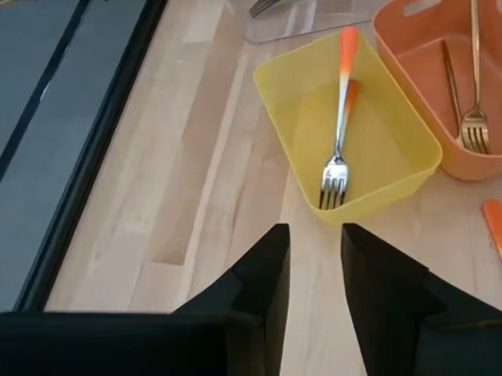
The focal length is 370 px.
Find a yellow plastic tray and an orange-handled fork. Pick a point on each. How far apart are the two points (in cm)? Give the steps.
Yellow plastic tray: pixel (392, 150), depth ~ 39.9 cm
Orange-handled fork: pixel (334, 187), depth ~ 37.3 cm
Offset across the image ~ 7.7 cm
Depth offset = 39.9 - 37.3 = 2.6 cm
Distance = sqrt(offset across the image**2 + depth offset**2) = sqrt(7.7**2 + 2.6**2) = 8.1 cm
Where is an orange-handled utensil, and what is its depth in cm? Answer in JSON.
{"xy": [491, 205], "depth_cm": 35.3}
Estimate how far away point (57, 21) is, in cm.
204.3
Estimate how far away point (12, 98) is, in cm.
183.0
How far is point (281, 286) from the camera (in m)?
0.07
